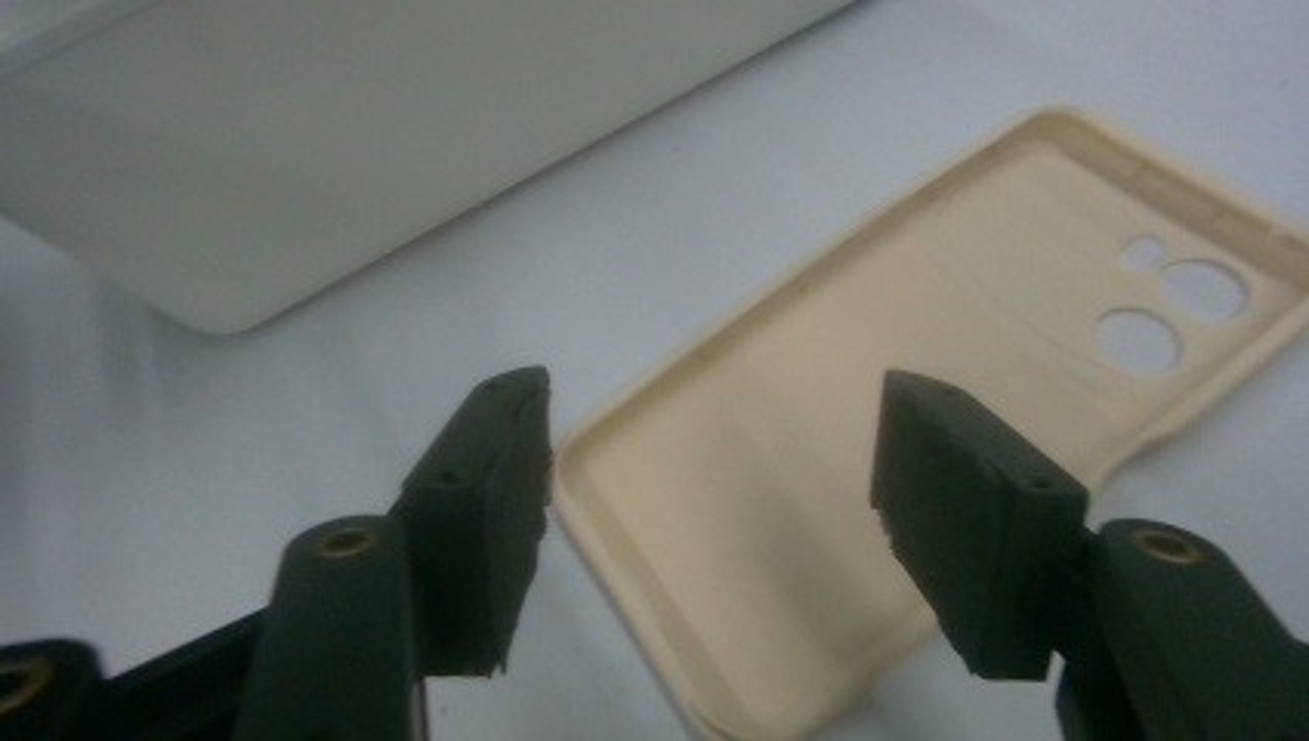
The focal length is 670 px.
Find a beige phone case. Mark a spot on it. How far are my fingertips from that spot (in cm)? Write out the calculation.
Where the fingertips would meet: at (706, 409), depth: about 11.2 cm
Beige phone case: at (983, 285), depth: about 16.7 cm
Ahead = object depth - fingertip depth = 16.7 - 11.2 = 5.5 cm
Right of the fingertips: about 7.3 cm
Down from the fingertips: about -2.8 cm
Distance = sqrt(ahead^2 + right^2 + down^2) = sqrt(5.5^2 + 7.3^2 + (-2.8)^2) = 9.6 cm
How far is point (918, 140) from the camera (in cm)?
19.3
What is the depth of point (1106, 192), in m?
0.171
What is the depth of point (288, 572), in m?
0.062
